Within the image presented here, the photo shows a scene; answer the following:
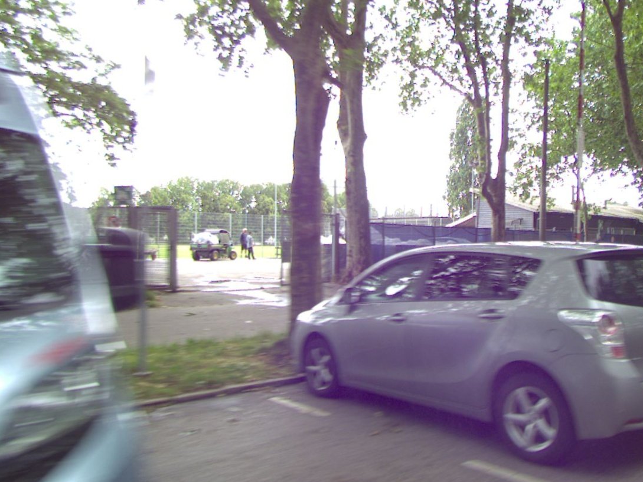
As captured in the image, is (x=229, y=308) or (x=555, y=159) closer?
(x=229, y=308)

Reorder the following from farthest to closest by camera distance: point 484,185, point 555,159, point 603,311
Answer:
point 555,159 > point 484,185 > point 603,311

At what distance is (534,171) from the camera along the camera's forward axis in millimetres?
30065

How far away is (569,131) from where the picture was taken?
30.2m

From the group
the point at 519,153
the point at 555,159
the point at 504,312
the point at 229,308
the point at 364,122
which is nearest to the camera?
the point at 504,312

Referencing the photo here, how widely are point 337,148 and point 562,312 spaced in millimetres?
15526

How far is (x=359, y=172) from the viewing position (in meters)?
17.9

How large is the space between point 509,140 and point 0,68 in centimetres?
2685

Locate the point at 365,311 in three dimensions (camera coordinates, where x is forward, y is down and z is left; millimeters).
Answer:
(5855, 683, -447)

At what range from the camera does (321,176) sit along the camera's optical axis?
8.19m

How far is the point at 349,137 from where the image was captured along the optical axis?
18160 mm

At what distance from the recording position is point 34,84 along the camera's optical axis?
3.08 m

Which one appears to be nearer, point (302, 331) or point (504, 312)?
point (504, 312)

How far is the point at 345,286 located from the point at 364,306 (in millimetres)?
277

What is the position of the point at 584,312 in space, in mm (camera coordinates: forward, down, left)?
(3934, 475, -1817)

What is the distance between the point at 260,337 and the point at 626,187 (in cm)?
2482

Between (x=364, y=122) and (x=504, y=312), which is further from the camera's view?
(x=364, y=122)

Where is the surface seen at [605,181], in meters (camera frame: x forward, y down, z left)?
(26.66, -2.69, -13.31)

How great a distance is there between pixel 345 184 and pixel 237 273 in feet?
24.3

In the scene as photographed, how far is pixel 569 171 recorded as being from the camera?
2919 cm

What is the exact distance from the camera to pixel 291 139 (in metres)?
8.07

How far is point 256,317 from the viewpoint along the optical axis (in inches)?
458

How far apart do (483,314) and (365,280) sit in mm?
1663
